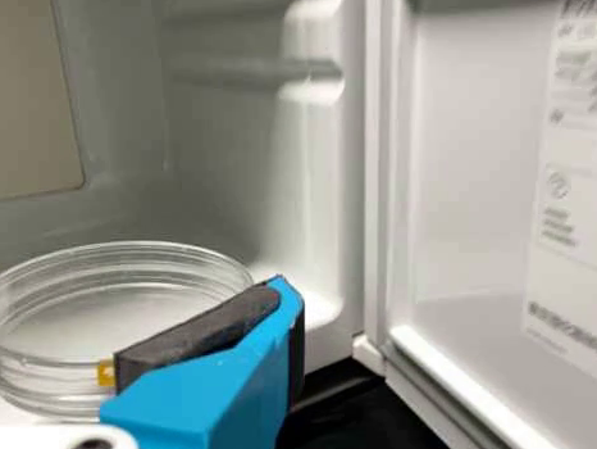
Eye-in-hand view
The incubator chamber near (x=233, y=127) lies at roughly 445 mm from the camera.
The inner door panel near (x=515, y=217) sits 227 mm from the camera.
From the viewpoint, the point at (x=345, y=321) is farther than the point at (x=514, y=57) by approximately 161 mm.
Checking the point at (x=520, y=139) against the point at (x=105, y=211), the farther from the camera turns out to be the point at (x=105, y=211).
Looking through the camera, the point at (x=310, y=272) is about 389 mm away.
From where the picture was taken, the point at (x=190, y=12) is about 474 mm away.
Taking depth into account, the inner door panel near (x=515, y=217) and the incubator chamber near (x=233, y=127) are 265 mm apart.
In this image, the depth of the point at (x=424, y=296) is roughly 311 mm.
